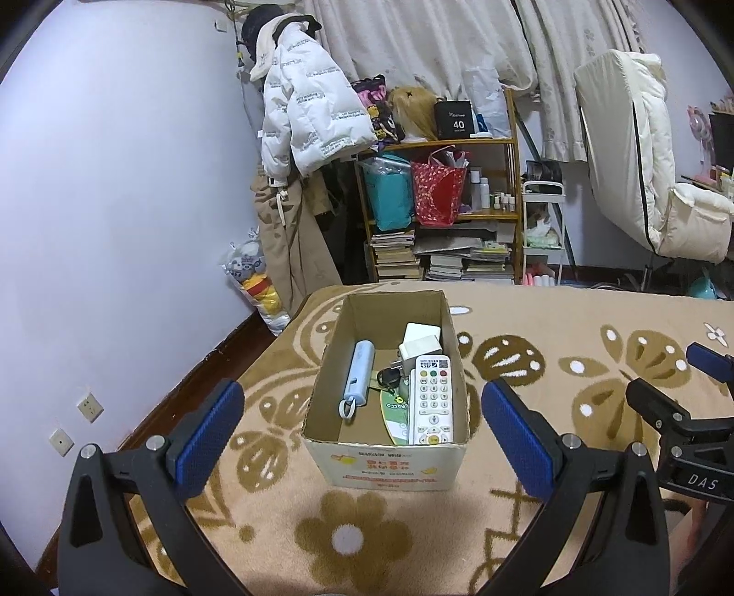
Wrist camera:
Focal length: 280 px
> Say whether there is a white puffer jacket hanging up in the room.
Yes, a white puffer jacket is hanging up.
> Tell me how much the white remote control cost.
Can't tell its price from a photo.
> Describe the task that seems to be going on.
The gripper seems to be handling small items in an open cardboard box, perhaps packing or unpacking them.
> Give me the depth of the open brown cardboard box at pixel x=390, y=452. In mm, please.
202 millimetres
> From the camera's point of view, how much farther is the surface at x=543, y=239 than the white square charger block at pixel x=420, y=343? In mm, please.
661 millimetres
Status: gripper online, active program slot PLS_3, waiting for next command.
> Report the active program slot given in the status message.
The active program slot is PLS_3.
